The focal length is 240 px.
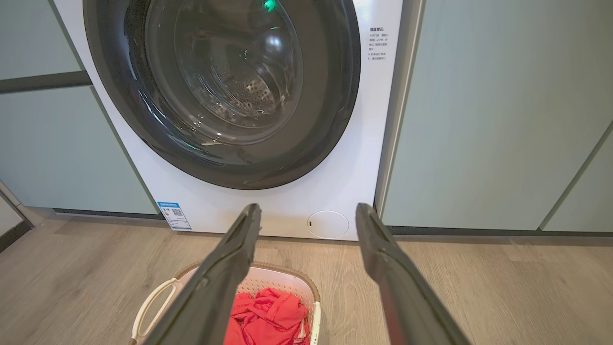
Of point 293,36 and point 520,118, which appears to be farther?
point 520,118

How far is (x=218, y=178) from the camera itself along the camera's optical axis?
0.543m

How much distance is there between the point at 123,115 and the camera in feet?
1.564

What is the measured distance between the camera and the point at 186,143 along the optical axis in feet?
1.711

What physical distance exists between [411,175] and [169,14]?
57.1 cm

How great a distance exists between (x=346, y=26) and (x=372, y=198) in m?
0.373

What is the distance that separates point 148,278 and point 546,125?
1.000 meters

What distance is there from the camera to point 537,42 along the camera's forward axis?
37.3cm

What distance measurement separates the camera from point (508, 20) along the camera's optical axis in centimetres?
36.1

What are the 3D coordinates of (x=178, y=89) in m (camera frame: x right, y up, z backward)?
(-0.263, 0.170, -0.491)

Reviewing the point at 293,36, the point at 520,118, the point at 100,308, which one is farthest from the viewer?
the point at 100,308

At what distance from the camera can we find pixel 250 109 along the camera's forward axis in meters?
0.496

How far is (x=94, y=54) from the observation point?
411 millimetres

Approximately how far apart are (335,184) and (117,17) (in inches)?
20.25

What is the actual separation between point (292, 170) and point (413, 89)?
0.278 meters

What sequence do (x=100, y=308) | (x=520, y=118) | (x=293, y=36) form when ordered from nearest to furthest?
(x=293, y=36) → (x=520, y=118) → (x=100, y=308)

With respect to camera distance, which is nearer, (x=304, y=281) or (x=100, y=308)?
(x=304, y=281)

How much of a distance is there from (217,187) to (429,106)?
0.512 metres

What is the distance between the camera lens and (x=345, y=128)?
1.409 feet

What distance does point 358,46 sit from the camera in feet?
1.190

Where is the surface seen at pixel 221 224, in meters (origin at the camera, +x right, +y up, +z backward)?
(-0.244, -0.159, -0.692)

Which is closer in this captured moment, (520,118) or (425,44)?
(425,44)

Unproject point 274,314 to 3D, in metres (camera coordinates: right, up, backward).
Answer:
(-0.056, -0.274, -0.448)
